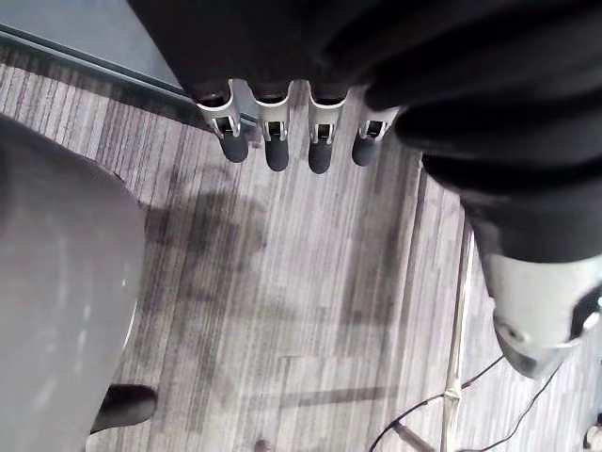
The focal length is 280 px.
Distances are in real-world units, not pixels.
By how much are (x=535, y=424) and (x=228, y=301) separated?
124.5cm

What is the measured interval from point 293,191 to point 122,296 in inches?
20.79

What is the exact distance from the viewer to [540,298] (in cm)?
9.4

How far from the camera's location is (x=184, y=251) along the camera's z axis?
1.796 ft

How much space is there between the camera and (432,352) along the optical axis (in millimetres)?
823

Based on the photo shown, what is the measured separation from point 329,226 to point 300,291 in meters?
0.17

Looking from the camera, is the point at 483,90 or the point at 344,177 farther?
the point at 344,177

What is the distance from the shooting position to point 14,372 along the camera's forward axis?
0.09 m

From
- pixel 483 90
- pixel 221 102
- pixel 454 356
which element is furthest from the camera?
pixel 454 356

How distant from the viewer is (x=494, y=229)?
0.08 meters

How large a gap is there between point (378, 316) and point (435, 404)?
1.139 feet

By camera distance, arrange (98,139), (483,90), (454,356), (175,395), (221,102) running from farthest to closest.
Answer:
(454,356), (175,395), (98,139), (221,102), (483,90)

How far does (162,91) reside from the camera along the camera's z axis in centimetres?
45.1

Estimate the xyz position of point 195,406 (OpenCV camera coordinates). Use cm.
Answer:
(-22.2, 33.4, 56.0)

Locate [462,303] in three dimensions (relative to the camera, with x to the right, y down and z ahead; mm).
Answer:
(357, 162, 672)

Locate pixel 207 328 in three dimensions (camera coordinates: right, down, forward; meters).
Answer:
(-0.201, 0.185, 0.567)

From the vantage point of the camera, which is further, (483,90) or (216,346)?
(216,346)

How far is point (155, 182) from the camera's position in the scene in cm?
52.2

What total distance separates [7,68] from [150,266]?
1.222 ft

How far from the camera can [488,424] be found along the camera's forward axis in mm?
941

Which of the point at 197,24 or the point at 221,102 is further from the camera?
the point at 221,102

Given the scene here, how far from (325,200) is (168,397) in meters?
0.51

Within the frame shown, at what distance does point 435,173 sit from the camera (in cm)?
8.4
